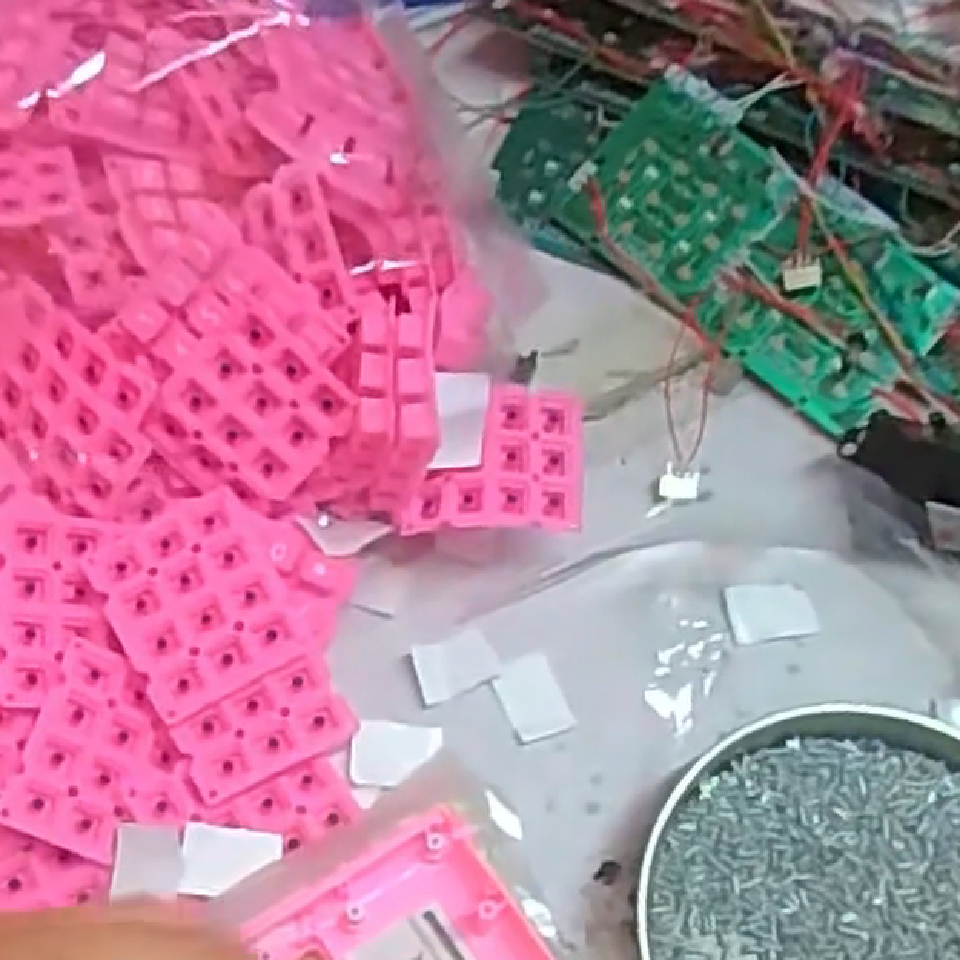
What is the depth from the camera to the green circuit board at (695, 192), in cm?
45.1
